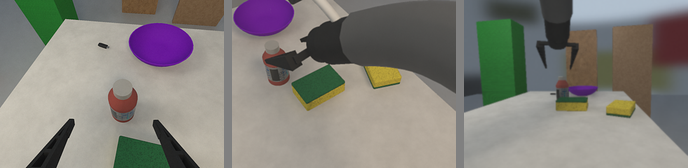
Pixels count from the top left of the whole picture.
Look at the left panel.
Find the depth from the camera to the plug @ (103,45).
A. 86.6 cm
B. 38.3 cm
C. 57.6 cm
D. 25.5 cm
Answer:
B
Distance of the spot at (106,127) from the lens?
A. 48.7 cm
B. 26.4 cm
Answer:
B
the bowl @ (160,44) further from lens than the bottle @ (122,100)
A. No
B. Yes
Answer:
B
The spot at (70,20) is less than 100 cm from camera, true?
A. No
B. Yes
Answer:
B
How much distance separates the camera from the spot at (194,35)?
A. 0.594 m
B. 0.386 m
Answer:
B
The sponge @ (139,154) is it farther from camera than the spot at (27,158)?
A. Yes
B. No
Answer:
B
